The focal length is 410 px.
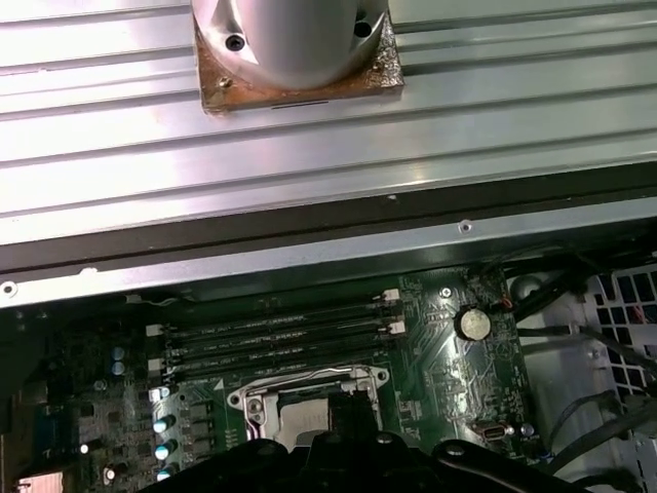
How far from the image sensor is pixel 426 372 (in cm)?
26.4

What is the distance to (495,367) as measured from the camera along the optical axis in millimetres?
267

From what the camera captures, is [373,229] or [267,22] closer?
[373,229]

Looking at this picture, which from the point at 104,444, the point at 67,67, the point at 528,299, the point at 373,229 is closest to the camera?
the point at 373,229

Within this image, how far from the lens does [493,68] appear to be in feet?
1.108

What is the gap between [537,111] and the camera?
33.3 centimetres

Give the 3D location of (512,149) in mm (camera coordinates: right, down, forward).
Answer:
(150, -81, 325)

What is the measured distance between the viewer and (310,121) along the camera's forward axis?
320 mm

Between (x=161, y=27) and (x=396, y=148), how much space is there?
215 millimetres

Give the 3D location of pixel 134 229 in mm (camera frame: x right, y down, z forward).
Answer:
(-57, -6, 121)

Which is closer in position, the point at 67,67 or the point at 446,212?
the point at 446,212

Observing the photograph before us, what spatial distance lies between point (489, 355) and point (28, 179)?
0.355m

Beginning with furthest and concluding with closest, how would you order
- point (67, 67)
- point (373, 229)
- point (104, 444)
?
point (67, 67) > point (104, 444) > point (373, 229)

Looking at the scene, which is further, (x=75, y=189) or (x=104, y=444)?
(x=75, y=189)

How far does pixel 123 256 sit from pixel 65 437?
0.192m

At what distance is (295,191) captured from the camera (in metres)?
0.311

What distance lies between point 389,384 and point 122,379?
168 millimetres

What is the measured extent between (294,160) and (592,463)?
297mm

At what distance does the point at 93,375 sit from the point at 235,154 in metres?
0.180

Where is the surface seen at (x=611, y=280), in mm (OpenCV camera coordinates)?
(187, 20, 265)

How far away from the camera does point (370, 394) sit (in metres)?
0.255

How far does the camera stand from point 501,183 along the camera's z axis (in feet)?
0.426

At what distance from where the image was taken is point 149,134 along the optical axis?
0.312m
